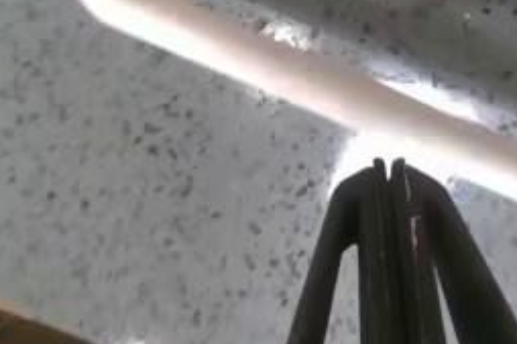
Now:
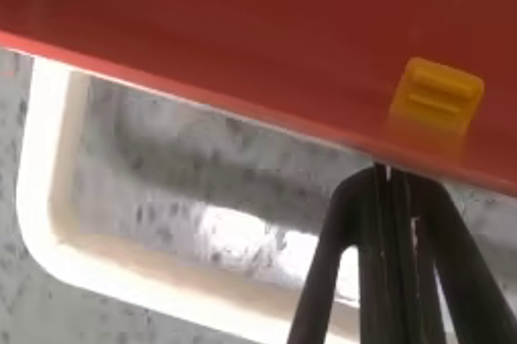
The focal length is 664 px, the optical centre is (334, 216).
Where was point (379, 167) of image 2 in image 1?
on the gripper
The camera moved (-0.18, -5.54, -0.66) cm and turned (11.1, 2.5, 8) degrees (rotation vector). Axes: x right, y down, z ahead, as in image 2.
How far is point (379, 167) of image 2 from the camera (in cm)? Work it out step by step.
Same point in image 1: it moves with the camera, so can't triangulate
Depth ≈ 11.9 cm
